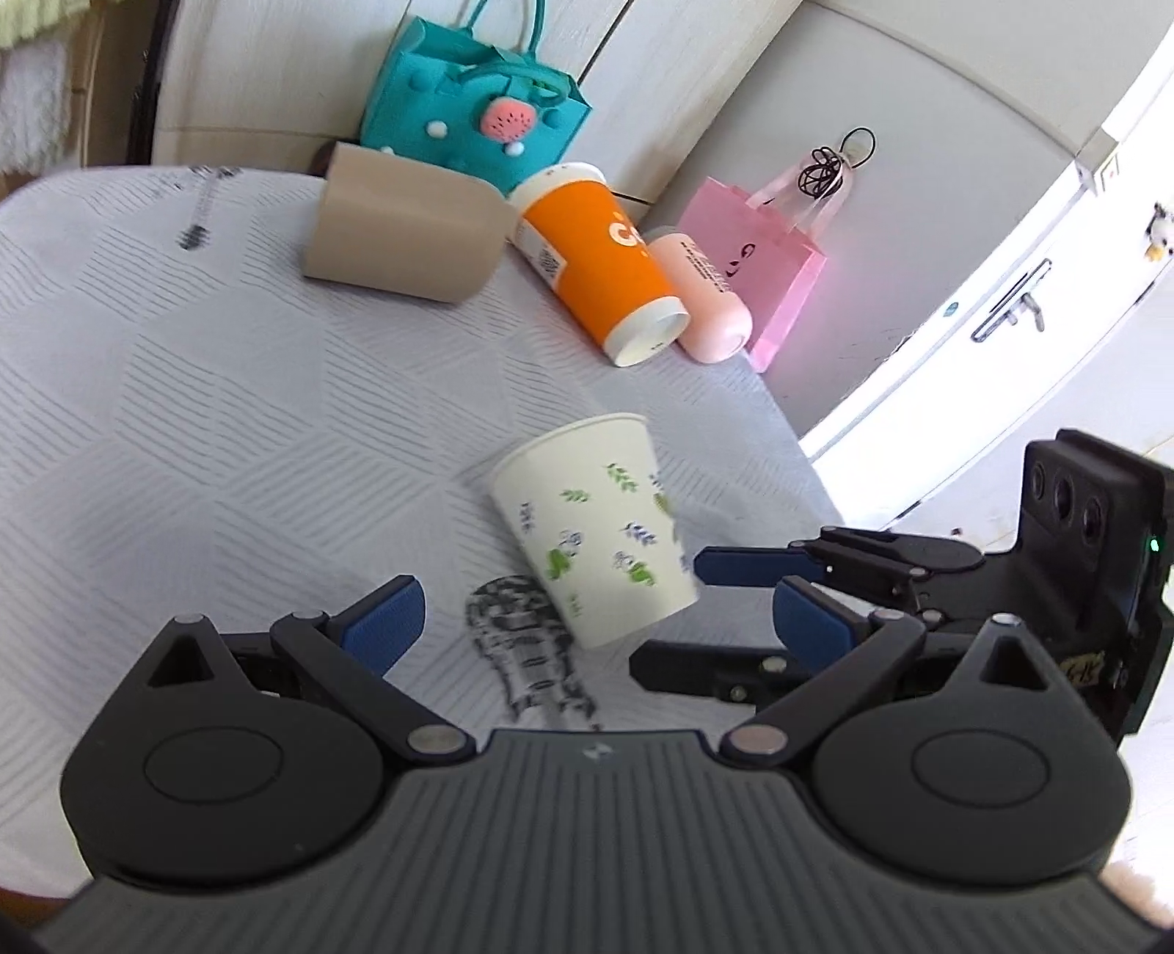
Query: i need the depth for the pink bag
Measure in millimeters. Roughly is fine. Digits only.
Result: 894
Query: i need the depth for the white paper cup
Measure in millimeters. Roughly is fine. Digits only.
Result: 199
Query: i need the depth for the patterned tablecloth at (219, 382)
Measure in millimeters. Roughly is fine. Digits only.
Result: 197
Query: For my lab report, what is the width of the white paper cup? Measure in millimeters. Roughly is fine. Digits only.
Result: 60
